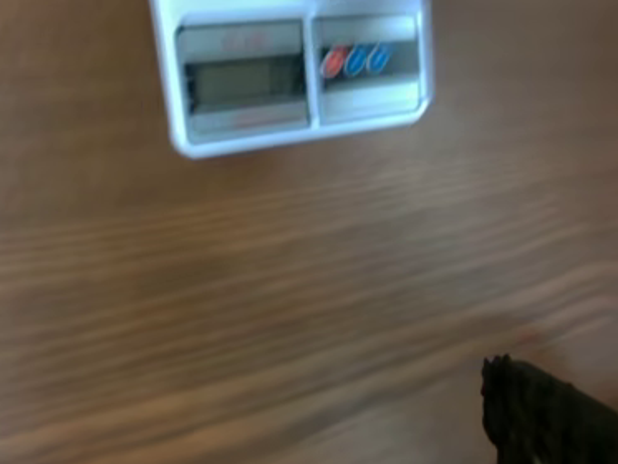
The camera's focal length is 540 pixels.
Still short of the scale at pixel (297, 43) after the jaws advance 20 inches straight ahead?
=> Nope.
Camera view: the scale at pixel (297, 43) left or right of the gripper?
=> Right.
